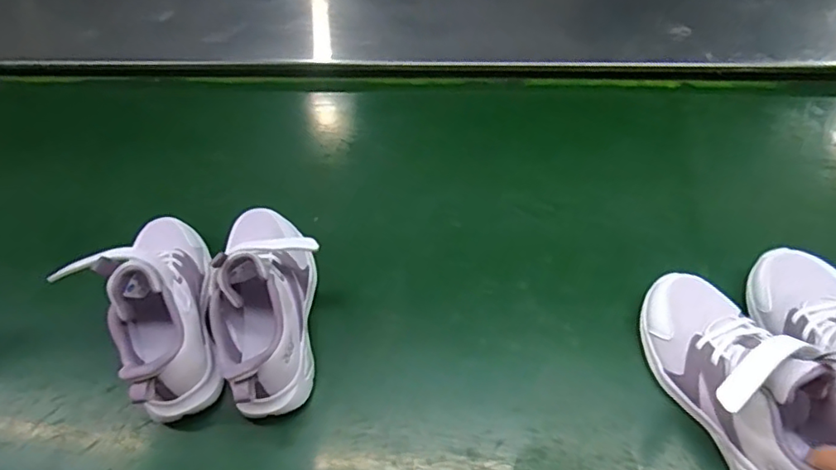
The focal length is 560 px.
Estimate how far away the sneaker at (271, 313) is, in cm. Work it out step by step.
Opposite edges: (265, 207), (259, 419)
True size parallel to the image plane: about 19.0 cm
Size in pixels = sqrt((265 - 259)^2 + (419 - 207)^2) = 212 px
Distance from the camera = focal length * true size / size in pixels = 560 * 19.0 / 212 = 50.2 cm
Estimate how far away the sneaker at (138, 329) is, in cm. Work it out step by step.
Opposite edges: (103, 250), (211, 405)
True size parallel to the image plane: about 17.0 cm
Size in pixels = sqrt((211 - 103)^2 + (405 - 250)^2) = 189 px
Distance from the camera = focal length * true size / size in pixels = 560 * 17.0 / 189 = 50.4 cm
